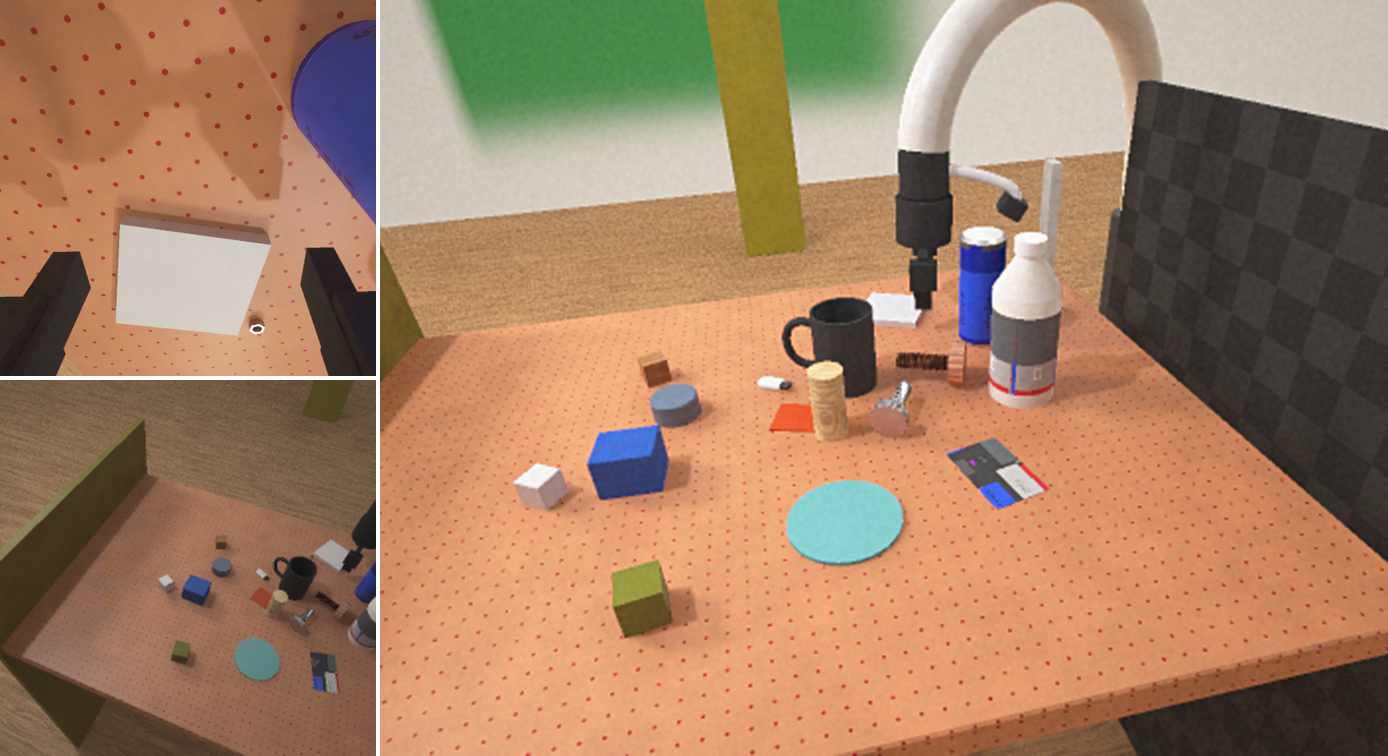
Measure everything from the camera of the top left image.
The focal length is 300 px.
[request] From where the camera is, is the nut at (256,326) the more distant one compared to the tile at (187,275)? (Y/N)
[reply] Y
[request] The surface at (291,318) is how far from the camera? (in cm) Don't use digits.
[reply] twenty-one centimetres
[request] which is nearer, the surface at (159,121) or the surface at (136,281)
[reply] the surface at (159,121)
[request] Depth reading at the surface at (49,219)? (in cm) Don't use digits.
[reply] seventeen centimetres
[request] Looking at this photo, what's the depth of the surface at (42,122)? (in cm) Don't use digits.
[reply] fourteen centimetres
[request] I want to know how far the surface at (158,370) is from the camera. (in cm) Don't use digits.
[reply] twenty-four centimetres
